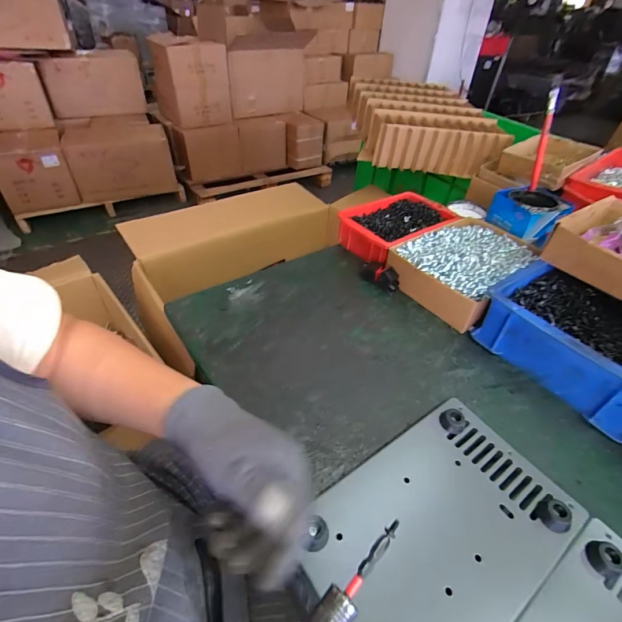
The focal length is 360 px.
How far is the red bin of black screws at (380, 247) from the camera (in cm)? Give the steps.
Endpoints: (339, 244), (452, 213)
True size ≈ 21.5 cm
Size in pixels = √((452 − 339)² + (244 − 213)²) = 117 px
Distance = focal length × true size / size in pixels = 360 × 21.5 / 117 = 66.2 cm
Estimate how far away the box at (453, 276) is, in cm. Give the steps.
Endpoints: (489, 224), (416, 302)
True size ≈ 17.1 cm
Size in pixels = √((489 − 416)² + (302 − 224)²) = 107 px
Distance = focal length × true size / size in pixels = 360 × 17.1 / 107 = 57.5 cm
